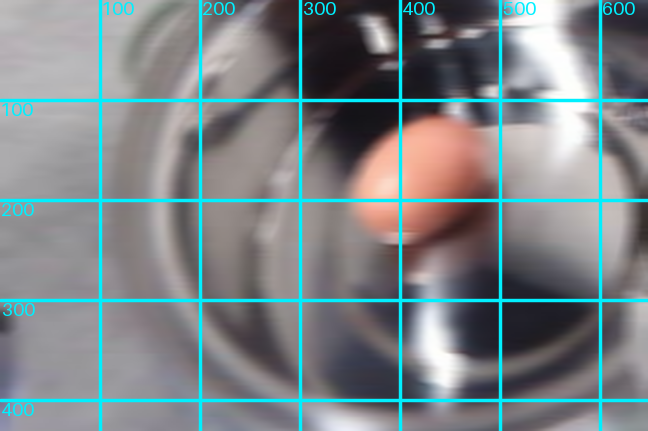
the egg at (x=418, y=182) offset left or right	0.033 m to the right
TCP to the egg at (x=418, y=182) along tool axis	0.202 m
